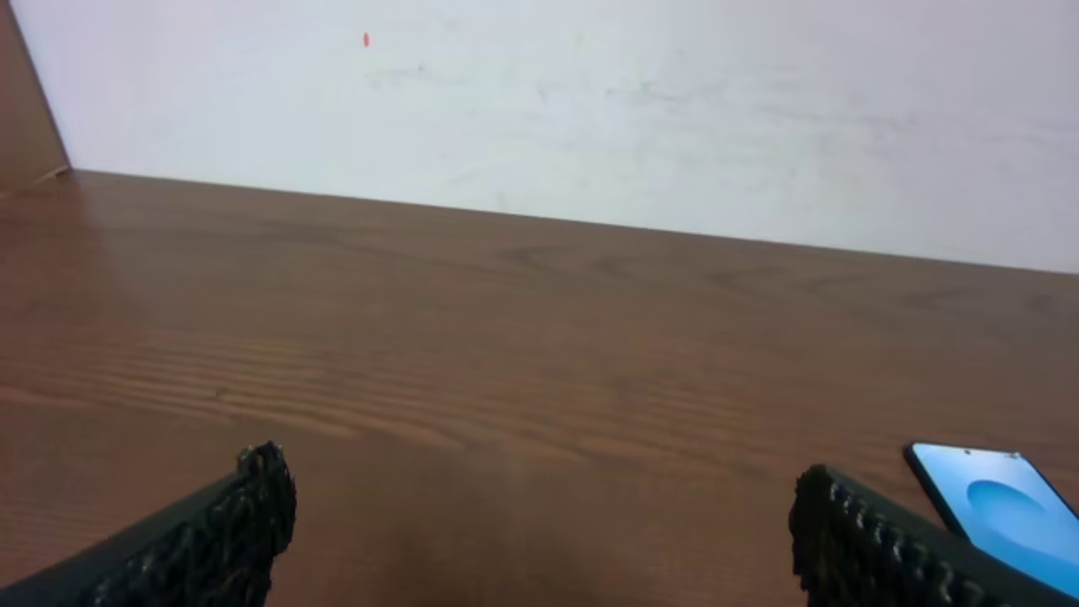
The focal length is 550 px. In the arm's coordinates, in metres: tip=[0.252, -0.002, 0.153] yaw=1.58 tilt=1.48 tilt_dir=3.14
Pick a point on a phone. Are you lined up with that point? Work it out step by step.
Phone: pixel (998, 503)
Going straight down, the gripper lands: below the picture
Error right in the picture: about 0.277 m
Error up in the picture: about 0.141 m
Picture right, in the arm's axes = (cos(yaw), sin(yaw)) = (cos(1.58), sin(1.58)) = (-0.009, 1.000)
Picture up, in the arm's axes = (-sin(yaw), cos(yaw)) = (-1.000, -0.009)
Move = error right * picture right + error up * picture up = 0.277 * (-0.009, 1.000) + 0.141 * (-1.000, -0.009) = (-0.143, 0.276) m
Target = tip + move = (0.252, -0.002) + (-0.143, 0.276) = (0.109, 0.274) m
Distance to move = sqrt((-0.143)^2 + 0.276^2) = 0.311 m
Lined up (within 0.02 m)? 0.311 >= 0.02, so no
